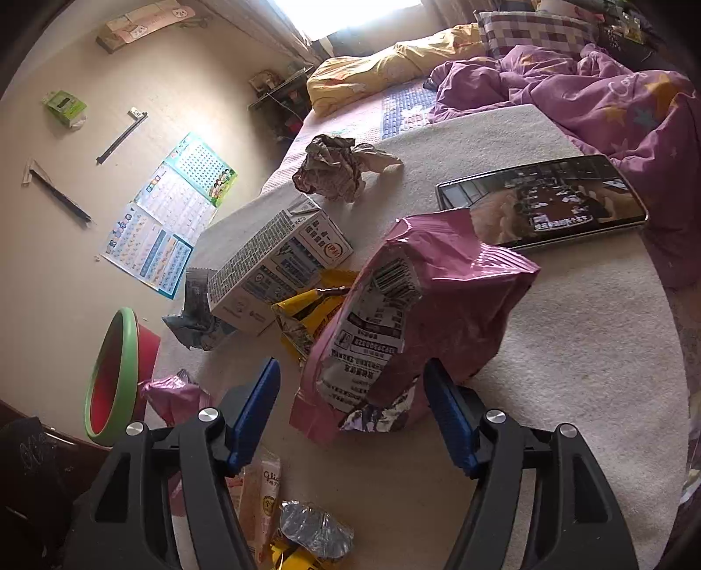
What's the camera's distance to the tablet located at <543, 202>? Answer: 14cm
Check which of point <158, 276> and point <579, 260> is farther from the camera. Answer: Point <158, 276>
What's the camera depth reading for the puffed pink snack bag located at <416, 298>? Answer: 10cm
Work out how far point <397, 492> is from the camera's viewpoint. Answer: 11cm
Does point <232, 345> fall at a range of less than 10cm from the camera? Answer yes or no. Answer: No
